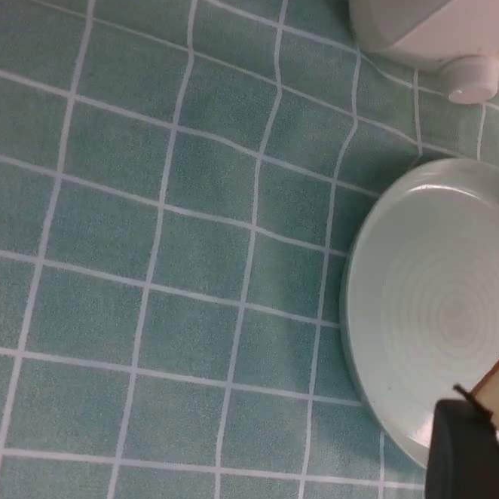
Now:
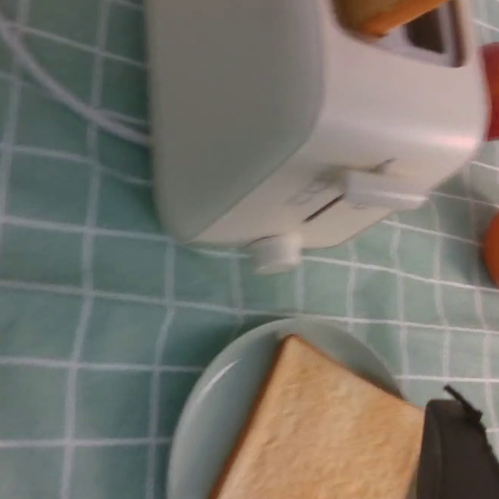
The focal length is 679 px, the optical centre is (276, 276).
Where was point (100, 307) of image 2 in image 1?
[290, 104]
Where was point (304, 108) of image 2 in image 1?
out of view
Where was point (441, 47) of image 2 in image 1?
out of view
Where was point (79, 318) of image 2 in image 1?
[269, 110]
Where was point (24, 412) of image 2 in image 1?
[211, 190]
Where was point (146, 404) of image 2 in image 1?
[323, 212]
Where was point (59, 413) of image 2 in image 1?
[243, 199]
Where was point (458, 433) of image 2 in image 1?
on the gripper
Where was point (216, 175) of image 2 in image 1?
out of view
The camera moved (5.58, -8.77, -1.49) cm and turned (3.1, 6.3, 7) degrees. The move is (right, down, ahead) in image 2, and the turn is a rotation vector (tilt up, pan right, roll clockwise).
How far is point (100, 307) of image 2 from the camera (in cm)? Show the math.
Match in image 1: (290, 104)
Lens distortion: small
With the camera's turn undone = (290, 104) rotated by (-3.1, -6.3, -7) degrees = (197, 146)
Disparity in y = 146 - 307 = -161 px
Pixels from centre = 146 - 276 = -130 px
Depth = (focal length * move down - pixels from centre * move ahead) / disparity = (679 * (-8.77) - (-130) * (-1.49)) / (-161) = (-5954.83 - 193.7) / (-161) = -6148.53 / (-161) = 38.2 cm
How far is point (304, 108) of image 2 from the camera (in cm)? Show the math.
Match in image 1: out of view, so can't triangulate
Depth ≈ 29.5 cm
